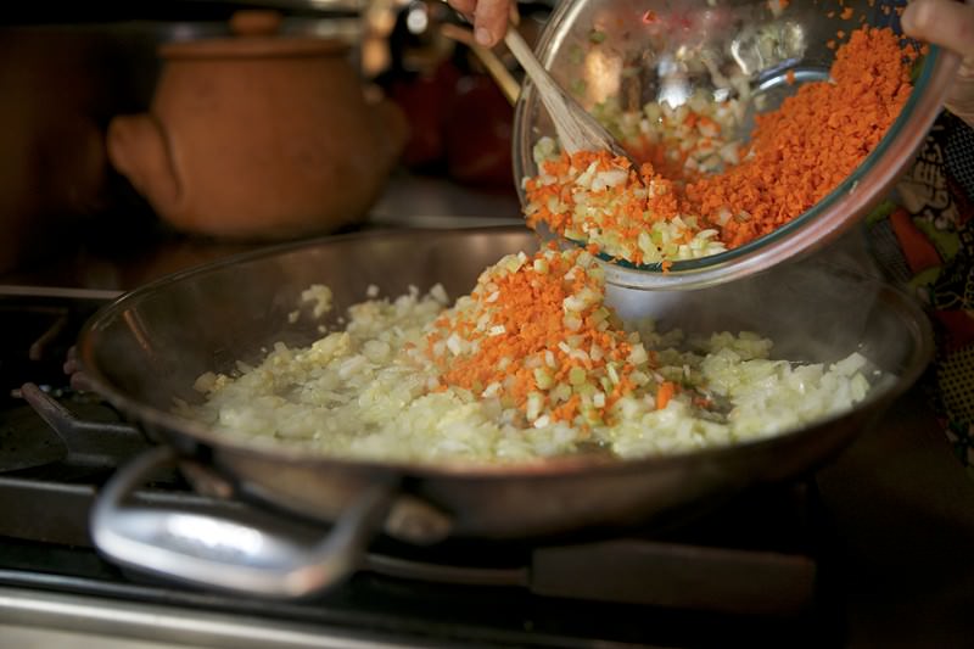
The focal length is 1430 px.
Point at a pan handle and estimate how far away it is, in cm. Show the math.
Position in the image: (229, 541)
Edge pixels: (90, 521), (360, 555)
Apparent size = √((360 − 90)² + (555 − 521)²) = 272 px
True size ≈ 10.0 cm
Depth = focal length × true size ÷ apparent size = 1430 × 10.0 ÷ 272 = 52.6 cm
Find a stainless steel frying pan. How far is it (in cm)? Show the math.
Position in the image: (437, 497)
Edge pixels: (108, 485), (924, 363)
Apparent size = √((924 − 108)² + (485 − 363)²) = 825 px
True size ≈ 32.5 cm
Depth = focal length × true size ÷ apparent size = 1430 × 32.5 ÷ 825 = 56.3 cm
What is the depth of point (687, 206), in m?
0.693
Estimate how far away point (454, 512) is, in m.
0.544
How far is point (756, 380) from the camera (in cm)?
69.5
